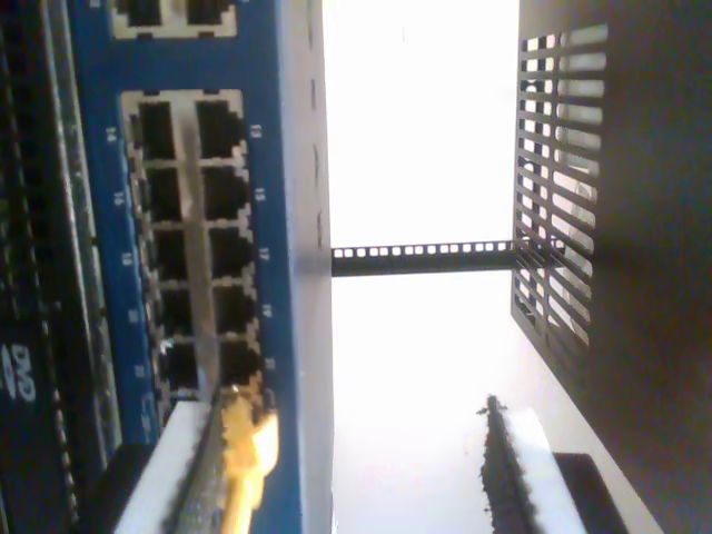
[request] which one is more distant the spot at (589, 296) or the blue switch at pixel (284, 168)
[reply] The spot at (589, 296)
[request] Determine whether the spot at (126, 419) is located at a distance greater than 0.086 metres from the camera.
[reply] Yes
